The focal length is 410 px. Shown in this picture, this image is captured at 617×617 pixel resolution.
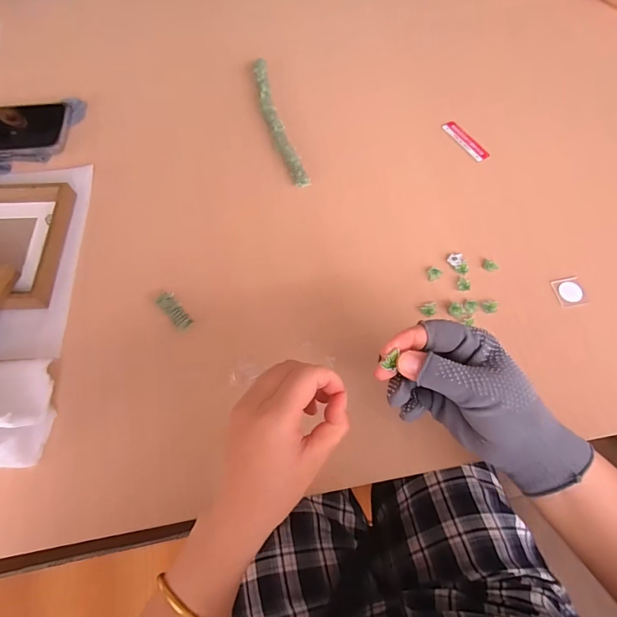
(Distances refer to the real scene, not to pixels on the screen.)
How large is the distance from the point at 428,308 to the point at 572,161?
0.286 meters

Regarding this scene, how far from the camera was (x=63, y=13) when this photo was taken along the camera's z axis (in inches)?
24.77

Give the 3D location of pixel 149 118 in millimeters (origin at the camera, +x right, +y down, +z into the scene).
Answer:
(-205, -246, 535)

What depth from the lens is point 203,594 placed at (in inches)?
10.79

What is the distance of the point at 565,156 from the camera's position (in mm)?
511

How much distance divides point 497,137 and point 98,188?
48.9 centimetres

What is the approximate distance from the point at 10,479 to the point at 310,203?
398 millimetres

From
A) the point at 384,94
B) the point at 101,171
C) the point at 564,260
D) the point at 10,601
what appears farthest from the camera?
the point at 10,601

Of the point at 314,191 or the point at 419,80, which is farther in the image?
the point at 419,80

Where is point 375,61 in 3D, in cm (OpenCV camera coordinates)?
(9.4, -34.6, 58.0)

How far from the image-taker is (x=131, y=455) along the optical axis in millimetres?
373

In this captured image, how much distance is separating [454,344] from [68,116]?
1.769 ft

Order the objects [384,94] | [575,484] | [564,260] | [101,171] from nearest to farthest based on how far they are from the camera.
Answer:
[575,484] < [564,260] < [101,171] < [384,94]

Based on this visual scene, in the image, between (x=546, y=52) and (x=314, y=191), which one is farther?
(x=546, y=52)

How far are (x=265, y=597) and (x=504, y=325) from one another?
39.7 centimetres

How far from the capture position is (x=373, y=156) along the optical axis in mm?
513

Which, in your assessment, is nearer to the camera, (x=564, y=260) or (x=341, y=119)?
(x=564, y=260)

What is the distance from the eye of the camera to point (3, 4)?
0.636m

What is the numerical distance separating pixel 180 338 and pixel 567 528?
0.355 metres

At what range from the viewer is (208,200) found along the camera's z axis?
491mm

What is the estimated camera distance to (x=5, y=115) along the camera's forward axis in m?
0.819

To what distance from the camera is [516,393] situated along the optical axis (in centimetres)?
27.7

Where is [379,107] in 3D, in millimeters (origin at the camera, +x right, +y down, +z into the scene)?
(94, -266, 549)
